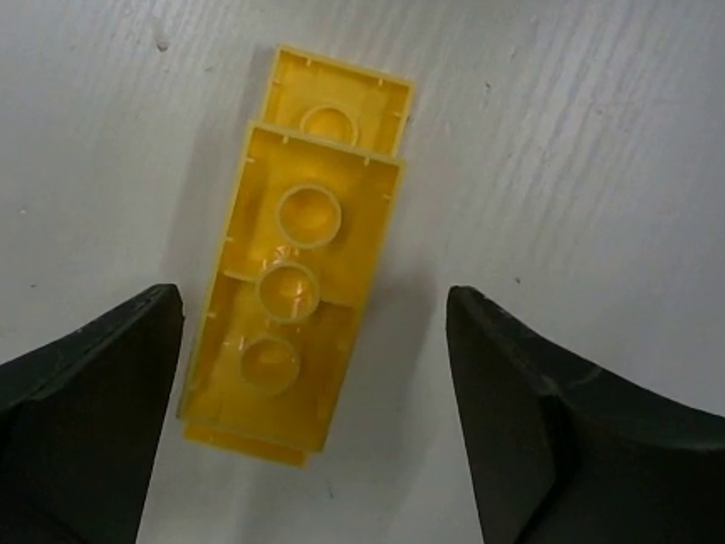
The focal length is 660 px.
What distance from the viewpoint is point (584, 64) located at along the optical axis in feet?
0.499

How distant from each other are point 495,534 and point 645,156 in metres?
0.097

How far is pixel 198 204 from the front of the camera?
0.156m

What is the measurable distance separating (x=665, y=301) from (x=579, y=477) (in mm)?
109

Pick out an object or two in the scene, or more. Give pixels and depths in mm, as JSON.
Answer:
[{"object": "yellow brick", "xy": [294, 271], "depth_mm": 131}]

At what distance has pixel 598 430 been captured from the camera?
0.070m

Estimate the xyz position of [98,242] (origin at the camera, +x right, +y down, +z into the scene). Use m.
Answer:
(-0.064, -0.007, 0.157)

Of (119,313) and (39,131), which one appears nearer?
(119,313)

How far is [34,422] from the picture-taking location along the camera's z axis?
80 millimetres

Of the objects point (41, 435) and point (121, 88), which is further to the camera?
point (121, 88)

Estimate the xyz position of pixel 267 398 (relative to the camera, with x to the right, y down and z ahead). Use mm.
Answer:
(-20, 26, 138)

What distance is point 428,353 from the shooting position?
0.552ft

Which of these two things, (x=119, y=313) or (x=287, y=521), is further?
(x=287, y=521)

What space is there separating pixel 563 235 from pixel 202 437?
3.85 inches

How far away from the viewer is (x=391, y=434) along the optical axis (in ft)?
0.569

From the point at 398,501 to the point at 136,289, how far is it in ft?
0.288

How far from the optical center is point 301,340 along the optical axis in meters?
0.135

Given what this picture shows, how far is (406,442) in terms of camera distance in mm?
174
